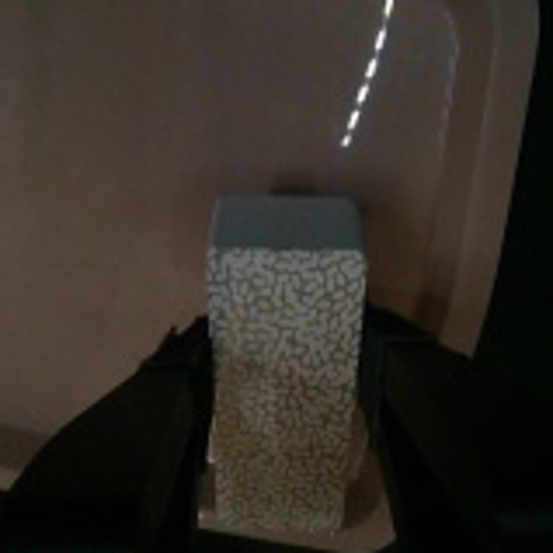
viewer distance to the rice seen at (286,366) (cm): 13.2
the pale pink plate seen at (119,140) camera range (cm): 14.8
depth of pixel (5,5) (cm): 13.8
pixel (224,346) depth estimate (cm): 13.1
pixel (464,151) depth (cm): 14.5
